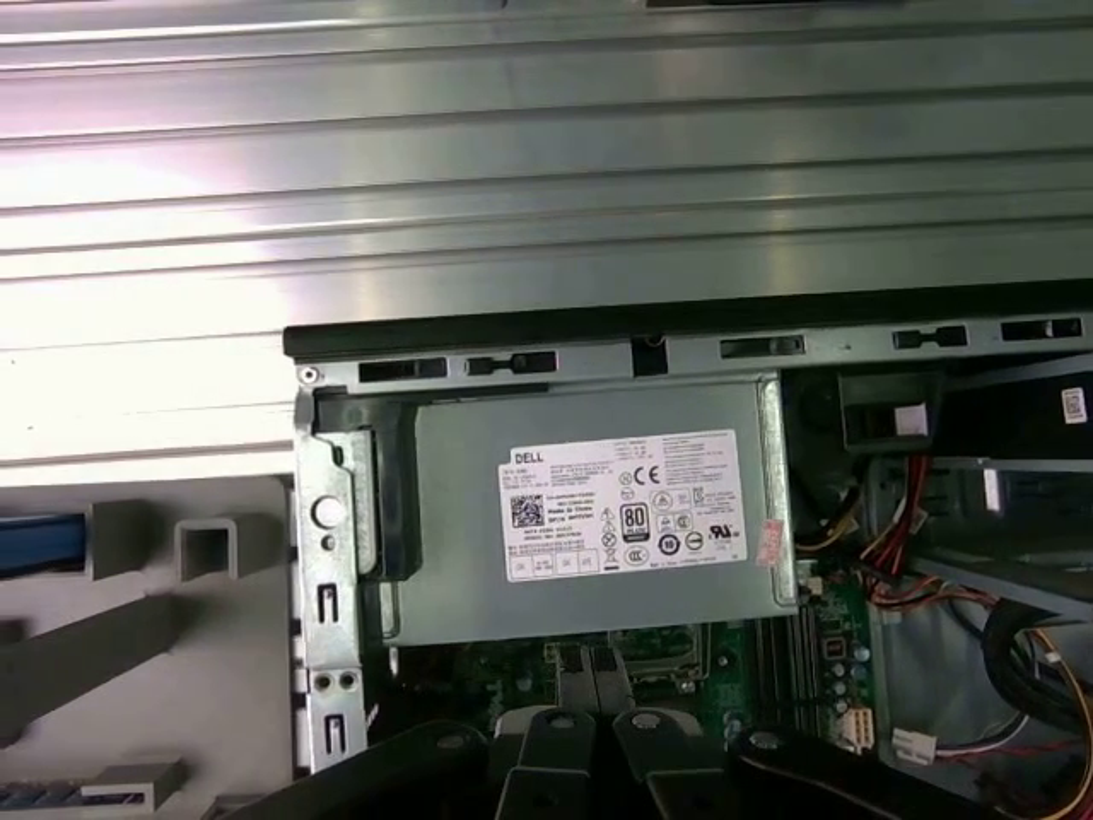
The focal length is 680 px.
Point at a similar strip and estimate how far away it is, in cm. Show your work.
Position in the image: (33, 537)
Edges: (41, 517), (44, 572)
Apparent span = √((44 - 41)² + (572 - 517)²) = 55 px
Actual span ≈ 2.5 cm
Distance from the camera = focal length × actual span / apparent span = 680 × 2.5 / 55 = 30.9 cm
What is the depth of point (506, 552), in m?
0.21
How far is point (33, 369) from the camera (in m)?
0.37
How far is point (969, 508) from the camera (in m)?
0.37
